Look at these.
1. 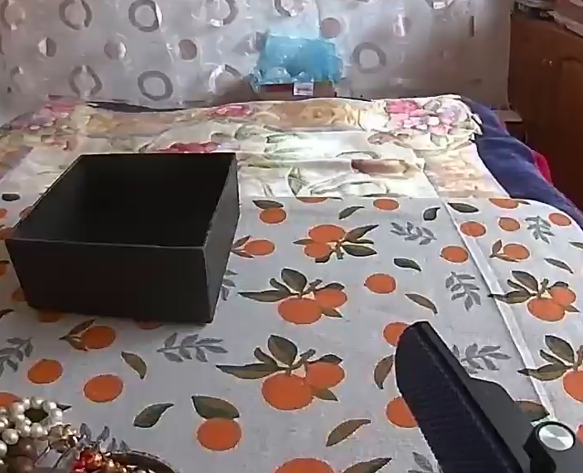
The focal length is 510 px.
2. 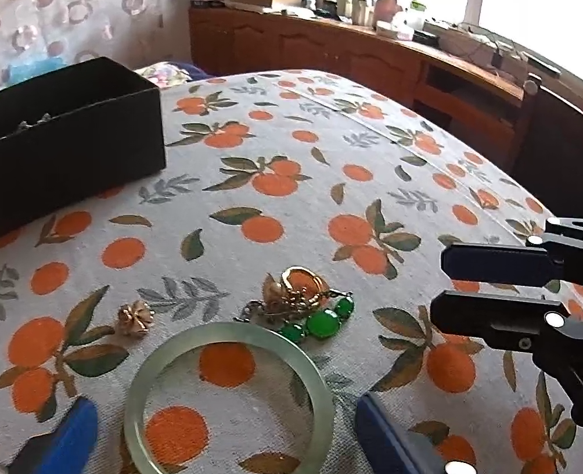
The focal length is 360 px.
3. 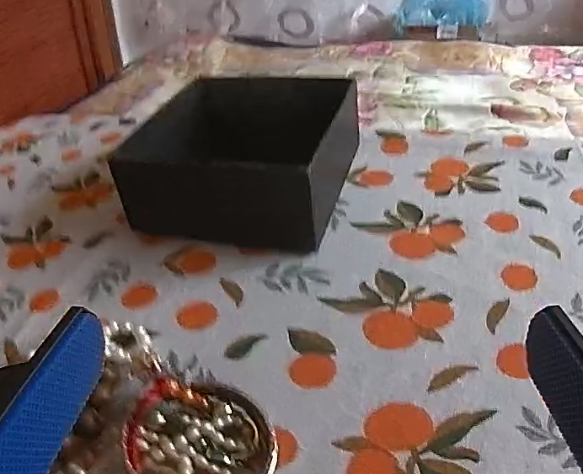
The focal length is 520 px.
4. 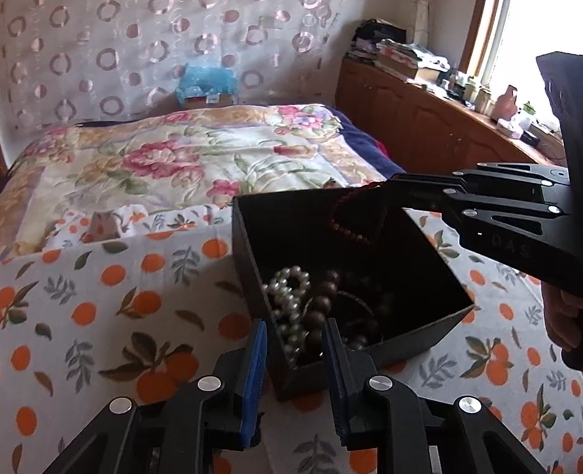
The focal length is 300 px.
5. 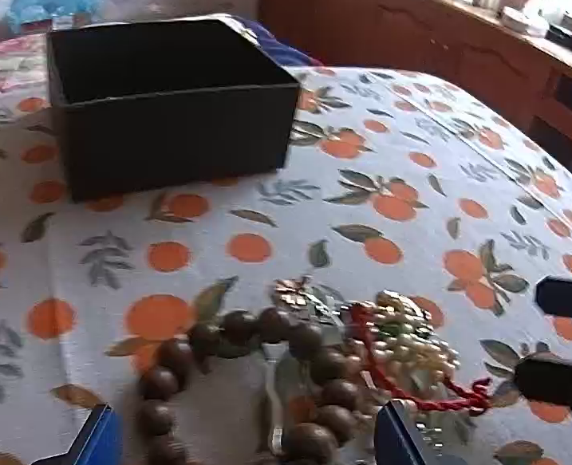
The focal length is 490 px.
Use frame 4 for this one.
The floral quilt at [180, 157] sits 2.9 ft from the camera.
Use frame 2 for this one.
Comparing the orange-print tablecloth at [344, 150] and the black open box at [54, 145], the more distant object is the orange-print tablecloth.
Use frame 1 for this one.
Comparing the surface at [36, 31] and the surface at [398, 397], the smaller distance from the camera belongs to the surface at [398, 397].
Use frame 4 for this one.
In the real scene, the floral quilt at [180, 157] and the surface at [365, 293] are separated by 2.8 ft, point to point.
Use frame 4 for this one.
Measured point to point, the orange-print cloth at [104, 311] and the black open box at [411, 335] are 0.7 ft apart.
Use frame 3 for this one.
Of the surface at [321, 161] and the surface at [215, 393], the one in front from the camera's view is the surface at [215, 393].
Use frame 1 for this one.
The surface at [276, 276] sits 1.1 ft from the camera.
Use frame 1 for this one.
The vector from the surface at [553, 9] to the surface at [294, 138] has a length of 4.2 ft.
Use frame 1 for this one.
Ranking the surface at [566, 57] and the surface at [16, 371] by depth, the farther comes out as the surface at [566, 57].
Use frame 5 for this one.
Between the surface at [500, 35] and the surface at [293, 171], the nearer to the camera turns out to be the surface at [293, 171].
